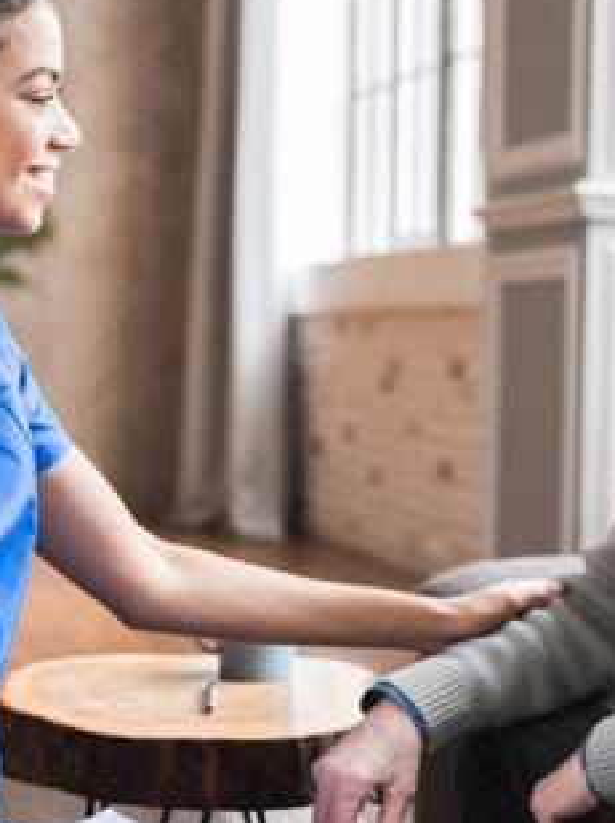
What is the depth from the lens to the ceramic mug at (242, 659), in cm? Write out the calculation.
Edge pixels: (201, 648), (295, 653)
True size parallel to the image plane ≈ 11.8 cm
Size in the image = √((295 − 201)² + (653 − 648)²) = 94 px
Focal length ≈ 1590 px
Distance from the camera = focal length × true size ÷ size in the image = 1590 × 11.8 ÷ 94 = 199.6 cm
